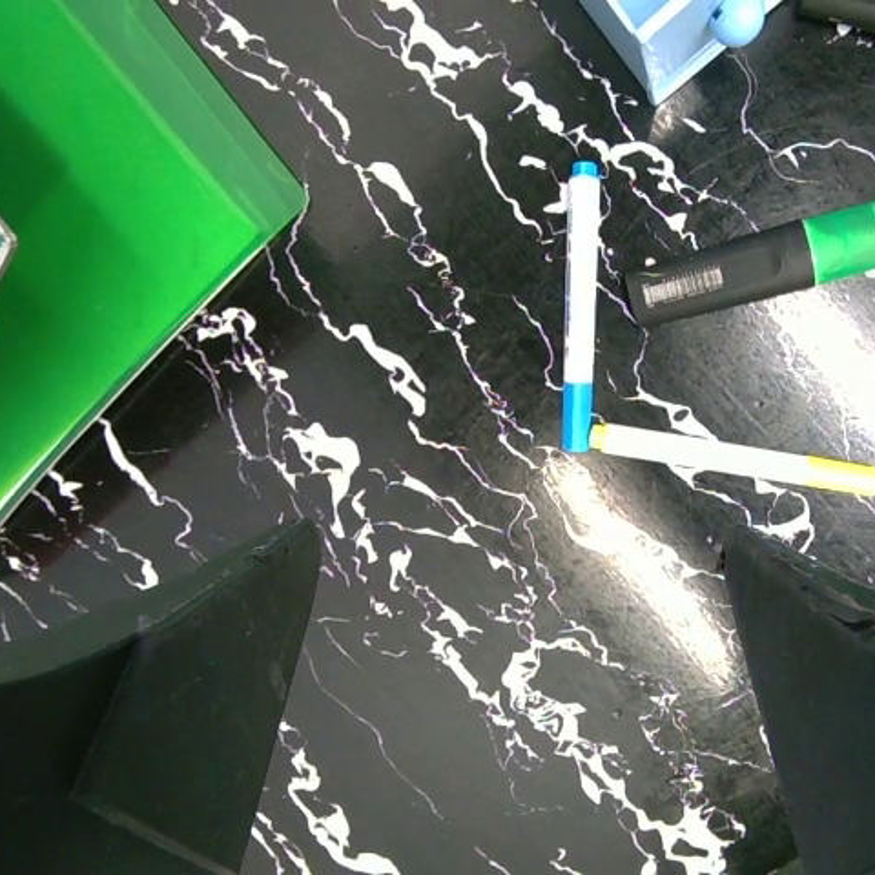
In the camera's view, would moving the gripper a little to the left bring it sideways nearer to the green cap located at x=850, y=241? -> no
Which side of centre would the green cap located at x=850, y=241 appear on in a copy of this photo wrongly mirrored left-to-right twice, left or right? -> right
